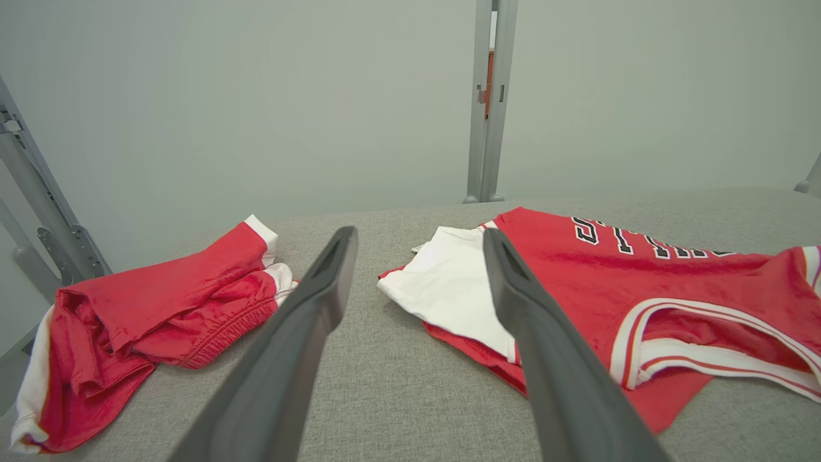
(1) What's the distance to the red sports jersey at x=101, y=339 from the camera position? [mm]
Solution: 251 millimetres
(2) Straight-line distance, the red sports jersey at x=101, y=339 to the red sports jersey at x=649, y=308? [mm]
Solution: 444 millimetres
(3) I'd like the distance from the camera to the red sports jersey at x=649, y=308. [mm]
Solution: 234 millimetres
